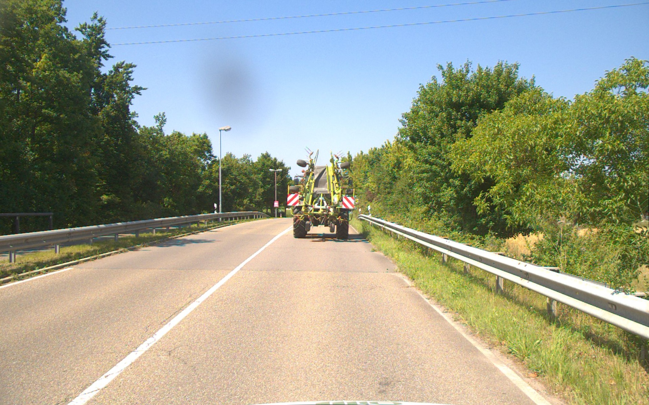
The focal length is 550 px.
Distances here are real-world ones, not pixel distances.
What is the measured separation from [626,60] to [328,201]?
36.9 ft

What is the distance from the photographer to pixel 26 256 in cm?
1301

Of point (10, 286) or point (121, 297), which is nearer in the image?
point (121, 297)

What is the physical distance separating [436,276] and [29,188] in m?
18.0

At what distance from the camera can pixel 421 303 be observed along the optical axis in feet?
27.5

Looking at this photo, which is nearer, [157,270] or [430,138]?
[157,270]

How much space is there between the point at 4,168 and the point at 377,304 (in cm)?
1783

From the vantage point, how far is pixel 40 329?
639 cm

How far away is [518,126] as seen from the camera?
12.5 metres

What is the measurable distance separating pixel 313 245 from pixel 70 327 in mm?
13272

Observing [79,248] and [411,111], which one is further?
[411,111]

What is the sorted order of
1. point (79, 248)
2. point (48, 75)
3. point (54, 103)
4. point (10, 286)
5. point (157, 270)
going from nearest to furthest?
point (10, 286), point (157, 270), point (79, 248), point (48, 75), point (54, 103)

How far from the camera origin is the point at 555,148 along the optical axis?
44.7ft

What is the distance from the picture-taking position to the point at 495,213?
18.2m

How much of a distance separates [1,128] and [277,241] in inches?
389

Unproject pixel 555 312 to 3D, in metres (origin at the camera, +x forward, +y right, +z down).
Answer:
(6.73, 2.79, 1.33)

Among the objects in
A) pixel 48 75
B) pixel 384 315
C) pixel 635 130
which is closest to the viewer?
pixel 384 315

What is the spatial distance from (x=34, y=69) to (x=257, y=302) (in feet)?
43.3

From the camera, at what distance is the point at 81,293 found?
355 inches

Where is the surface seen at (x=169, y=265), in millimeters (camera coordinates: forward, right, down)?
(12690, -3734, 1469)

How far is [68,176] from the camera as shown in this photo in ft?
84.4

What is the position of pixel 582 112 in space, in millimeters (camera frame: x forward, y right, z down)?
(12566, 5825, -1914)

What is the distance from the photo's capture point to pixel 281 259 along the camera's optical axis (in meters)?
14.4
